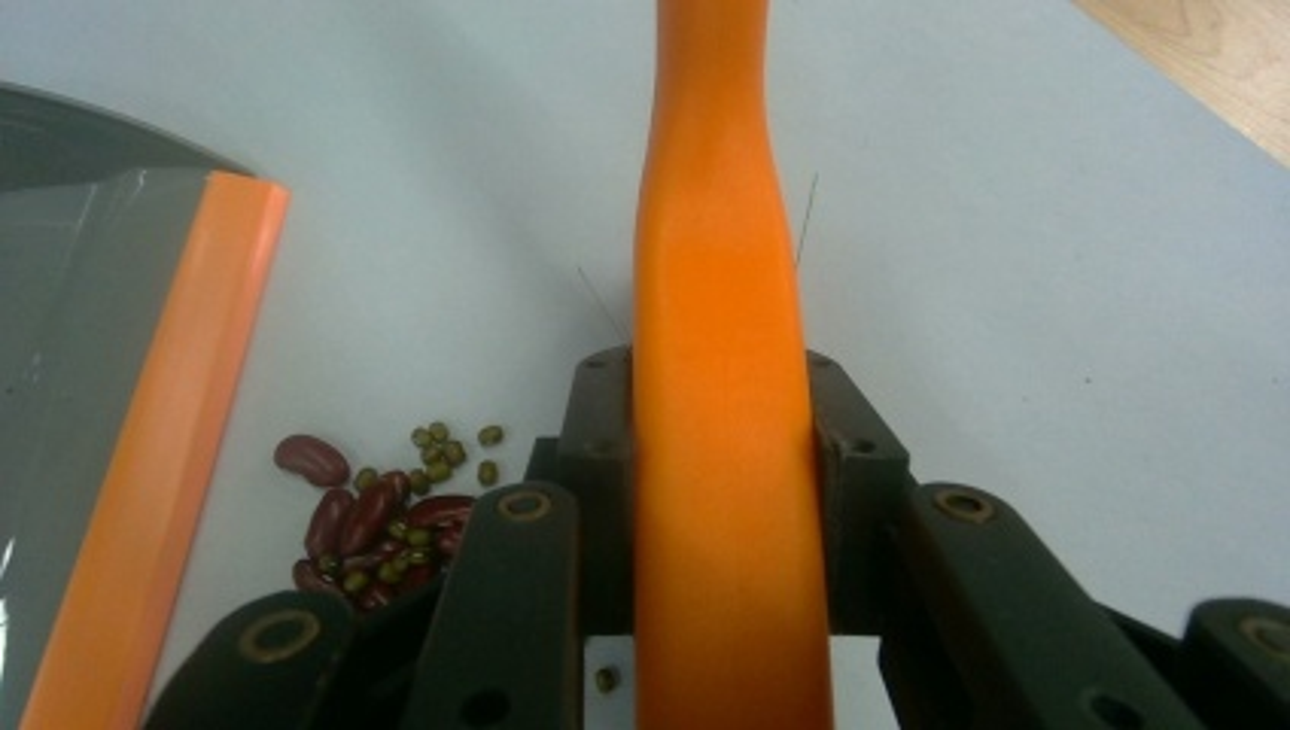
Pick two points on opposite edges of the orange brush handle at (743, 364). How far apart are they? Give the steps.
Real size: about 2.2 cm
Opposite edges: (633, 366), (804, 364)
Size in pixels = sqrt((804 - 633)^2 + (366 - 364)^2) = 171 px
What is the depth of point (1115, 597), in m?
0.147
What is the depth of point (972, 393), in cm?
16.0
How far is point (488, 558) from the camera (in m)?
0.063
